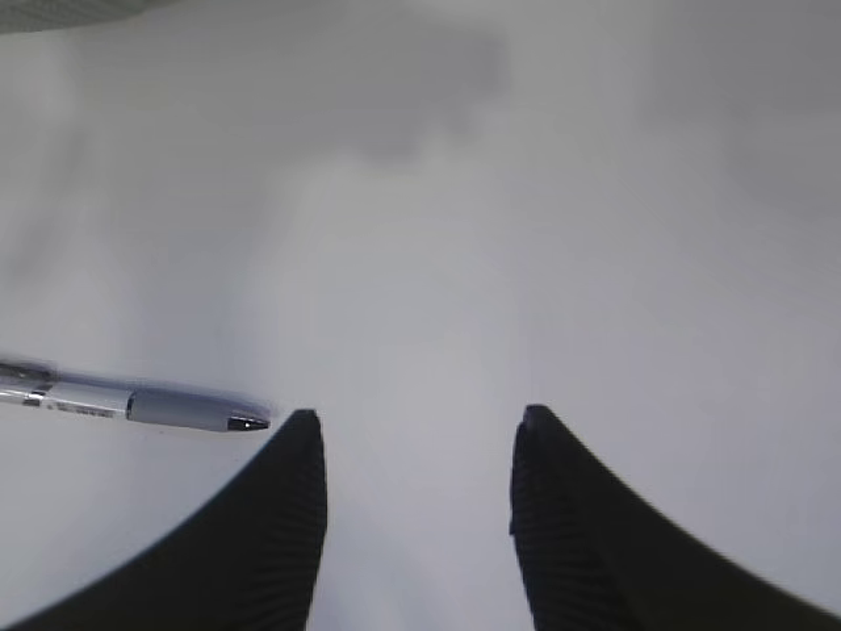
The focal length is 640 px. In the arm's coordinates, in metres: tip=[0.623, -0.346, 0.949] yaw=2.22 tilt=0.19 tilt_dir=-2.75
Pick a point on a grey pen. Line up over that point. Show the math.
Grey pen: pixel (28, 384)
Where the gripper would land: (392, 261)
Gap right in the image ≈ -0.146 m
Gap up in the image ≈ -0.046 m
Image right, in the arm's axes = (cos(yaw), sin(yaw)) = (cos(2.22), sin(2.22)) = (-0.605, 0.797)
Image up, in the arm's axes = (-sin(yaw), cos(yaw)) = (-0.797, -0.605)
Move = gap right × image right + gap up × image up = -0.146 × (-0.605, 0.797) + (-0.046) × (-0.797, -0.605) = (0.125, -0.089) m
New position = tip + move = (0.623, -0.346) + (0.125, -0.089) = (0.748, -0.435) m
Distance to move = √(0.125² + (-0.089)²) = 0.153 m
Already lined up (within 0.02 m)? 0.153 ≥ 0.02, so no
